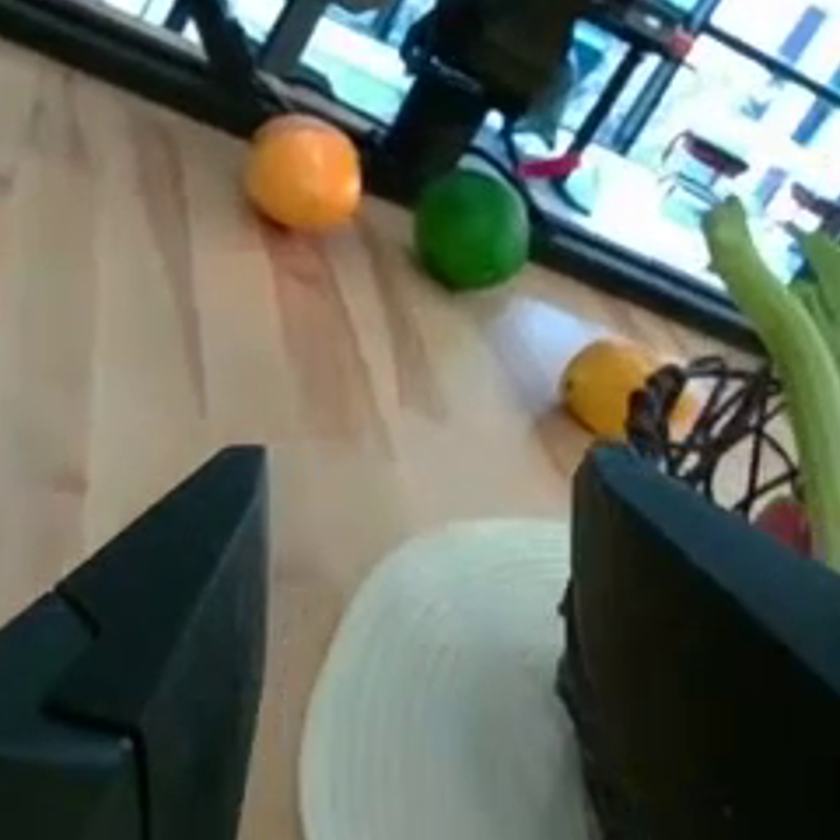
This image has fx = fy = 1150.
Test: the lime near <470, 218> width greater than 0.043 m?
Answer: Yes.
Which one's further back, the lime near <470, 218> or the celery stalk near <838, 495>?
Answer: lime
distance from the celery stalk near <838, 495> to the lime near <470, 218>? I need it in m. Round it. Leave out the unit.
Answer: 0.34
